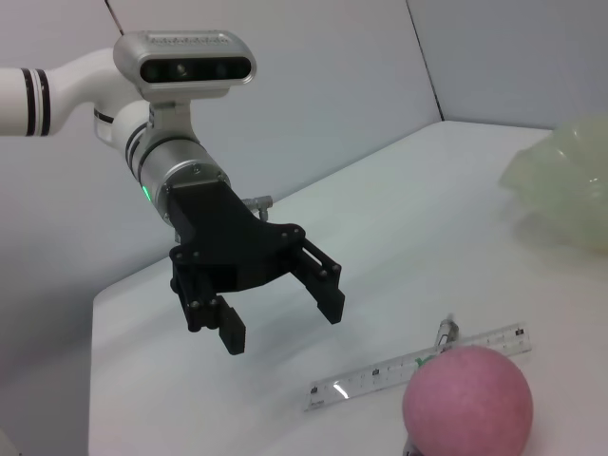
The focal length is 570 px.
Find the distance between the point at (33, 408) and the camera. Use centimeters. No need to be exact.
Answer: 84 cm
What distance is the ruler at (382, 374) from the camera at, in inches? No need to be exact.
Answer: 16 in
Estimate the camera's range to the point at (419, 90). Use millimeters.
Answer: 929 mm
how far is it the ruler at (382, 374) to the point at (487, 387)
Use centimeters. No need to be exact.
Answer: 13 cm
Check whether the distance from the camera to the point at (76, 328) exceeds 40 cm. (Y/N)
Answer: Y
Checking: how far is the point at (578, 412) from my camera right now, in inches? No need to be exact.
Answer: 13 in
